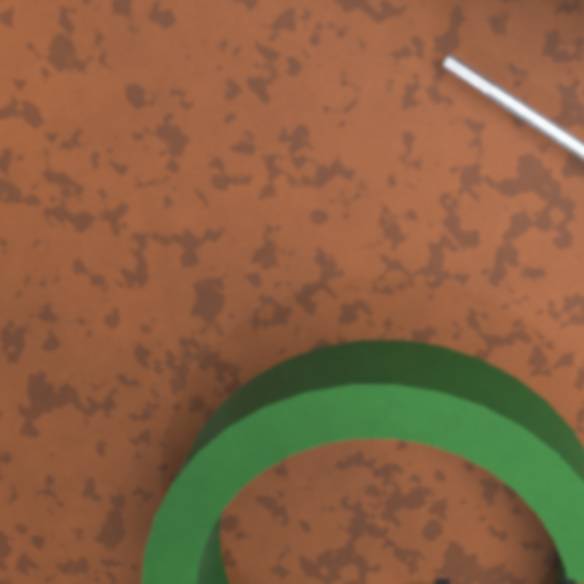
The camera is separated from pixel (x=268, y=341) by 237 millimetres.
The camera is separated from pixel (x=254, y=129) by 222 millimetres.
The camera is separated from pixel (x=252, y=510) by 250 millimetres.
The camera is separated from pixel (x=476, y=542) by 245 millimetres.
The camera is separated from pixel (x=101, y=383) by 245 millimetres.
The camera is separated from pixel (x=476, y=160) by 218 millimetres.
